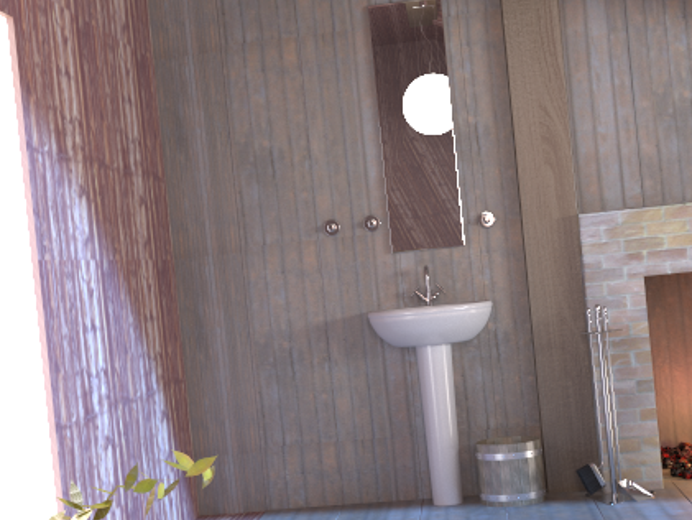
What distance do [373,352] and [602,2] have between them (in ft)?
6.50

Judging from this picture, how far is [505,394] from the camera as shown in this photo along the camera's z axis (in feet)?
23.4

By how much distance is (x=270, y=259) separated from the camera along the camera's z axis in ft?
23.7

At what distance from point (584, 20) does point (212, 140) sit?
6.12 ft

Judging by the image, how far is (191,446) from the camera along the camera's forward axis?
7.24 meters

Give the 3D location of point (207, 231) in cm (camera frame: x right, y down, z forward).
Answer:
(-69, -14, 725)

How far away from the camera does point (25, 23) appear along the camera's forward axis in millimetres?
5201

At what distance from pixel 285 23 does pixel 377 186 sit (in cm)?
92

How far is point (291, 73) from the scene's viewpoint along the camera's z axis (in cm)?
722

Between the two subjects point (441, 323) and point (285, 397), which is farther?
point (285, 397)

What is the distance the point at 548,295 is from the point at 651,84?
110 cm

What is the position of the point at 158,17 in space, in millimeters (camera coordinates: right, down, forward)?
(-936, -1209, 7275)

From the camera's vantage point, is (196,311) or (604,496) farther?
(196,311)

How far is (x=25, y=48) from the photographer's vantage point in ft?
17.0

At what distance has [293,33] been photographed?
23.7 feet

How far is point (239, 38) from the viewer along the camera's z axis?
724 cm

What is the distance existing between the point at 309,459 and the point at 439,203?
1.41m

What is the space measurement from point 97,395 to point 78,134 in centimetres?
104

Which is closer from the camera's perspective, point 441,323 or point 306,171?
point 441,323

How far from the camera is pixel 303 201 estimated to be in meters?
7.21

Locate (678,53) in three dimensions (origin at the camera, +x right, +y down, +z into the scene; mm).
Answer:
(1544, -962, 7071)
